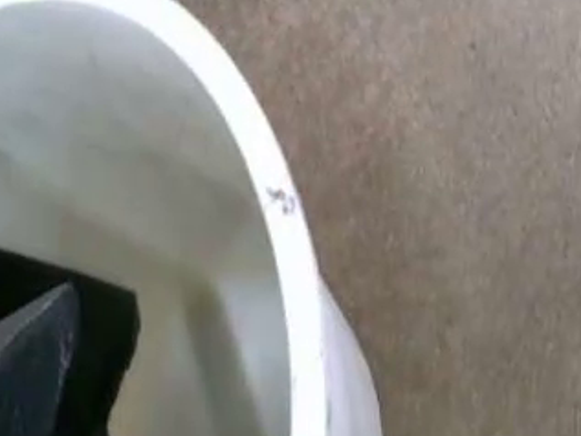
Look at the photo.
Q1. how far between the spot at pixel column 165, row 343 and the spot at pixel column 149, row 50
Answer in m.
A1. 0.297 m

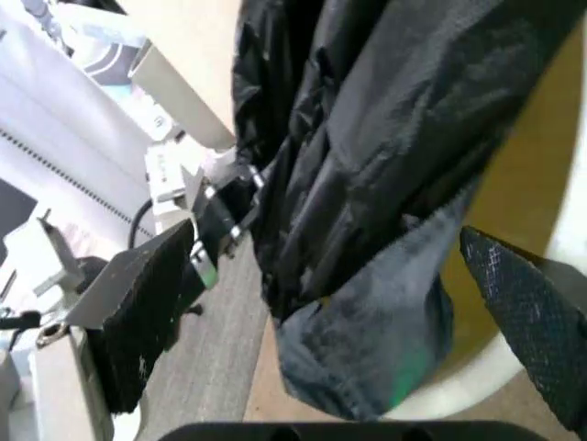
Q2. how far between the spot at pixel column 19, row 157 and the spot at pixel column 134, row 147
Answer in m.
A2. 0.368 m

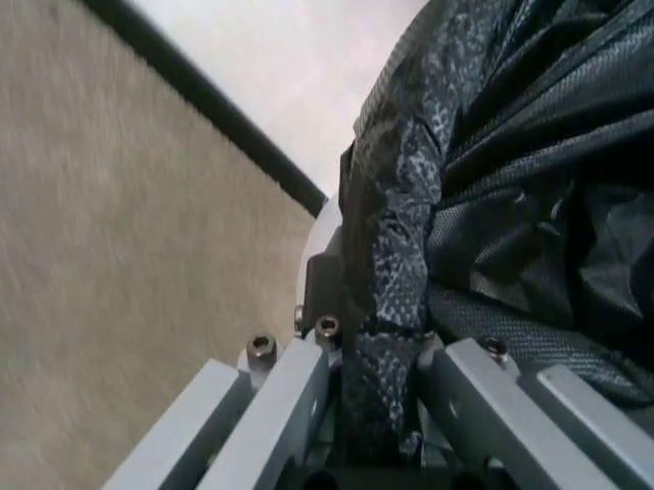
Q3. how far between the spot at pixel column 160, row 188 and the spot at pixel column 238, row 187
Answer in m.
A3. 0.135 m

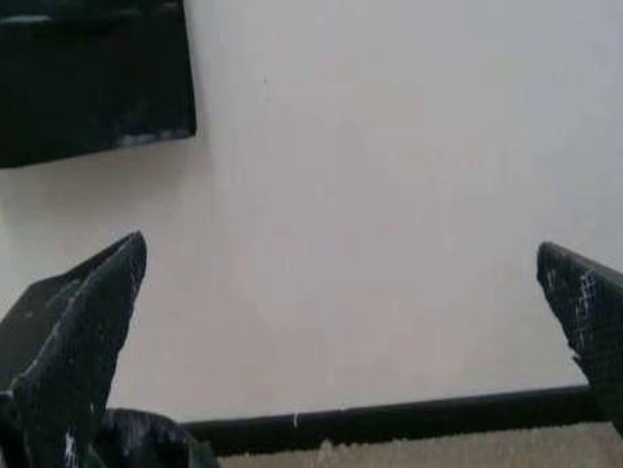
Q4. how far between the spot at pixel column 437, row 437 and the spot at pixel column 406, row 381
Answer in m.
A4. 0.096 m

